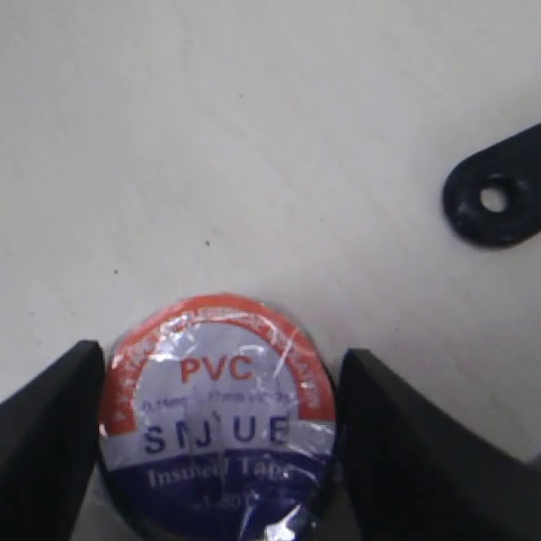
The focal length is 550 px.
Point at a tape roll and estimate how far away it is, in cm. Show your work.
Position in the image: (218, 416)
Endpoints: (99, 417), (336, 417)
Size in the image = 336 - 99 = 237 px
Physical size ≈ 4.6 cm
Distance from the camera = focal length × physical size / size in the image = 550 × 4.6 / 237 = 10.7 cm
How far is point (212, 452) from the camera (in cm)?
10.3
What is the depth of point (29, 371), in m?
0.134
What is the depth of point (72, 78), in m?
0.155
